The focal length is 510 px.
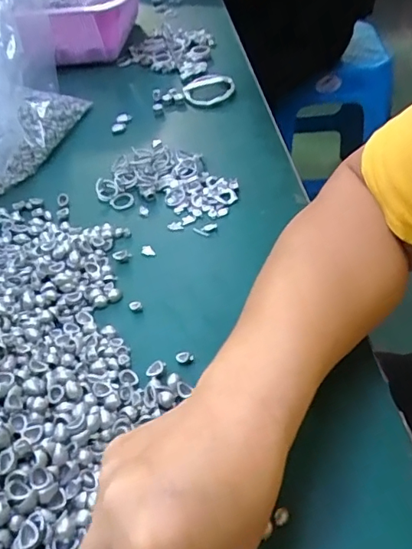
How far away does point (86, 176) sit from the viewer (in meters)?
0.503

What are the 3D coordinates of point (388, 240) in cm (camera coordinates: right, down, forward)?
(11.2, -2.1, 31.1)

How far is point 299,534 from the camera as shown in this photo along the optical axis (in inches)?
10.53

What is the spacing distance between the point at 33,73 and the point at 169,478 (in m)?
0.495

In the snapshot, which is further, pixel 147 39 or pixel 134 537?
pixel 147 39

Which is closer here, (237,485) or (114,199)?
(237,485)

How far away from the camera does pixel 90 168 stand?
50.6 cm

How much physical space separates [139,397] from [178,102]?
1.181 ft

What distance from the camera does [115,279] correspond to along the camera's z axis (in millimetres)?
405

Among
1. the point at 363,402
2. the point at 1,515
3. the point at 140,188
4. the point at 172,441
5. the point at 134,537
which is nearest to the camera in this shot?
the point at 134,537

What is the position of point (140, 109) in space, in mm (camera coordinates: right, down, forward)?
(-73, -185, 574)

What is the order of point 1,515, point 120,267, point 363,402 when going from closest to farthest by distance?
point 1,515
point 363,402
point 120,267

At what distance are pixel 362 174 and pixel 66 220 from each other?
0.265 meters

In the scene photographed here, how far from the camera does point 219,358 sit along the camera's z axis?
27.3cm

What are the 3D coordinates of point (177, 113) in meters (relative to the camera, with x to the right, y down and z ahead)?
(-0.031, -0.177, 0.561)

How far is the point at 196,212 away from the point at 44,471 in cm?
24.7

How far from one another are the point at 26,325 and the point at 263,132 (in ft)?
0.981

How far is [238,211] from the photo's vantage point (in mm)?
446

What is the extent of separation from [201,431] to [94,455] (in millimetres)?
95

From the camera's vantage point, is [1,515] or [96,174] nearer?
[1,515]

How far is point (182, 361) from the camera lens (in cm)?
34.6

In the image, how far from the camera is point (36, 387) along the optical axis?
326mm

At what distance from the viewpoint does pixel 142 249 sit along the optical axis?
0.427 metres
